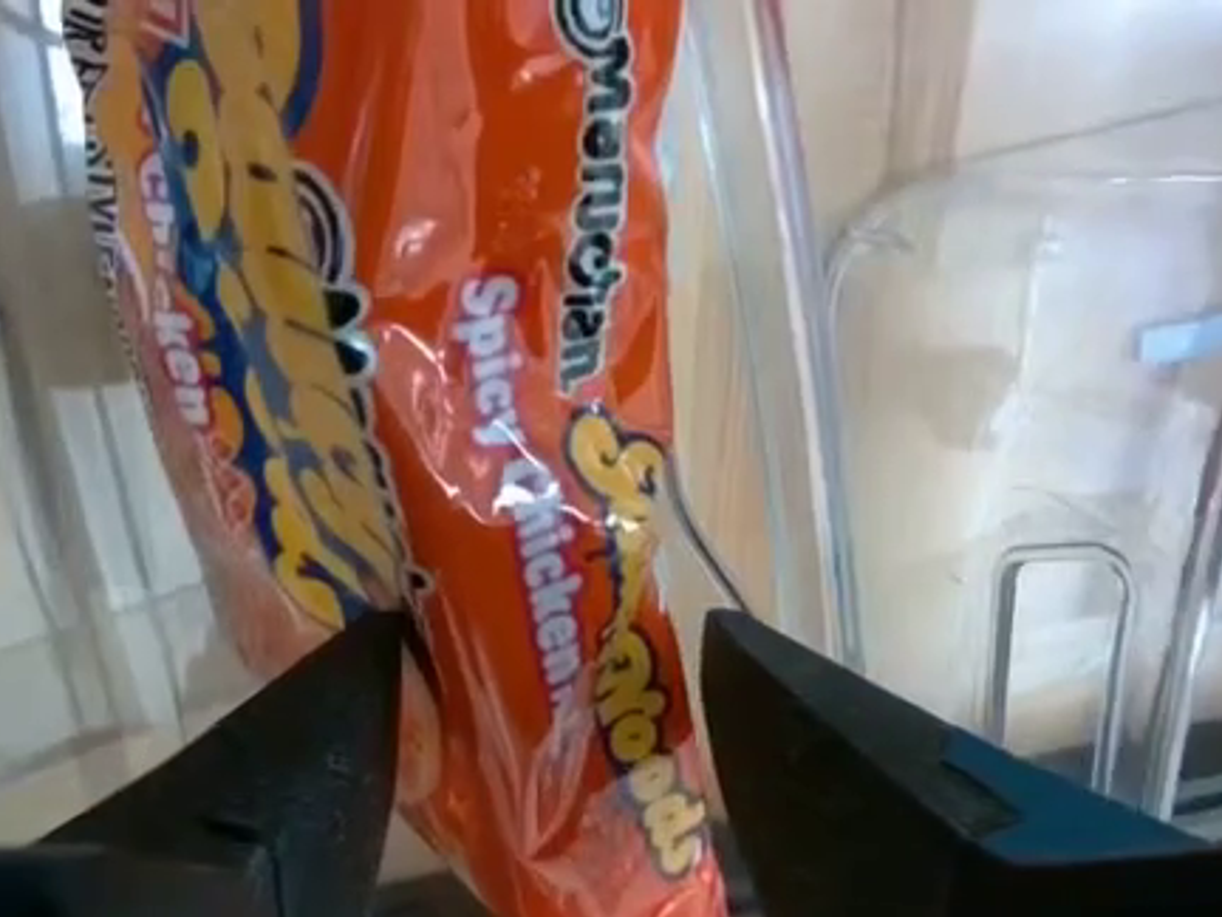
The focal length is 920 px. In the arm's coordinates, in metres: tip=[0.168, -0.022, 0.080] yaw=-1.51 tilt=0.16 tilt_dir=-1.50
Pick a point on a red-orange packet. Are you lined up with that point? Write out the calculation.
Red-orange packet: at (521, 510)
Going straight down, the gripper lands at: (574, 665)
Error right in the image: about -0.010 m
Error up in the image: about 0.025 m
Image right, in the arm's axes = (cos(yaw), sin(yaw)) = (cos(-1.51), sin(-1.51)) = (0.061, -0.998)
Image up, in the arm's axes = (-sin(yaw), cos(yaw)) = (0.998, 0.061)
Move = error right * image right + error up * image up = -0.010 * (0.061, -0.998) + 0.025 * (0.998, 0.061) = (0.024, 0.012) m
Goal = tip + move = (0.168, -0.022) + (0.024, 0.012) = (0.192, -0.010) m
Length of the move = sqrt(0.024^2 + 0.012^2) = 0.027 m
Lined up (within 0.02 m)? 0.027 >= 0.02, so no
